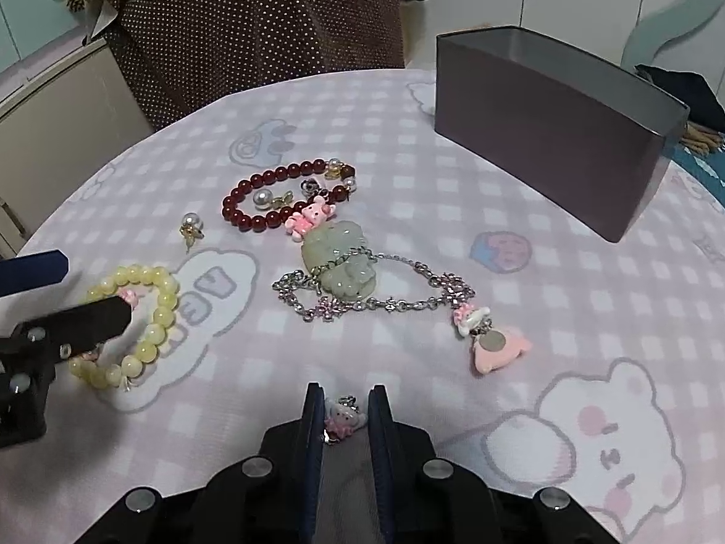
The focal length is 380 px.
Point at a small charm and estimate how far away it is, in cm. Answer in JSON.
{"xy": [343, 418], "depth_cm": 12.9}
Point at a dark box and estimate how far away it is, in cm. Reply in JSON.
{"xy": [555, 115], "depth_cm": 15.2}
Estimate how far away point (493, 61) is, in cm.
16.3
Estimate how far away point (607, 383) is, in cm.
12.3
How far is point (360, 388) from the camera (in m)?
0.136
